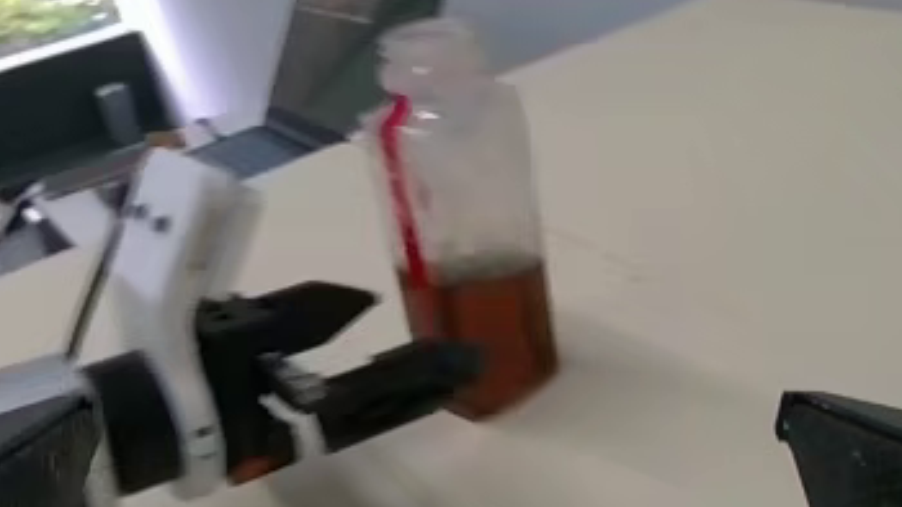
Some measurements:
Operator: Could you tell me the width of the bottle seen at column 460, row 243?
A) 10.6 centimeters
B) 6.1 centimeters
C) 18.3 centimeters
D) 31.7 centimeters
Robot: B) 6.1 centimeters
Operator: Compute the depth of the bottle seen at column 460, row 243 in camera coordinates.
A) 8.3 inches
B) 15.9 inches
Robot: B) 15.9 inches
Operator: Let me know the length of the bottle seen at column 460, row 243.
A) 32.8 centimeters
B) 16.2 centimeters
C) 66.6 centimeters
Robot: B) 16.2 centimeters
